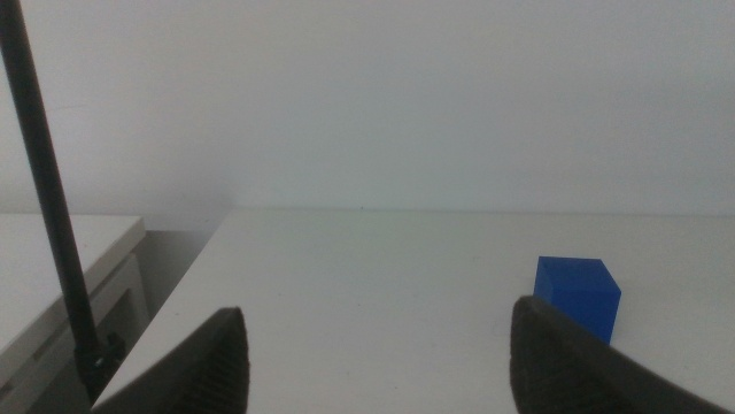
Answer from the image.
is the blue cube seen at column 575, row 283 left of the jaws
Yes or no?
No

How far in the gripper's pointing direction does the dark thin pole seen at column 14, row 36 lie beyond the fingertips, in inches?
12.4 inches

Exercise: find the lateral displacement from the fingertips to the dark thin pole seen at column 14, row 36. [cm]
26.8 centimeters to the left

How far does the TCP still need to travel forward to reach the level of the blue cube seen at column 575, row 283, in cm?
24.4 centimeters

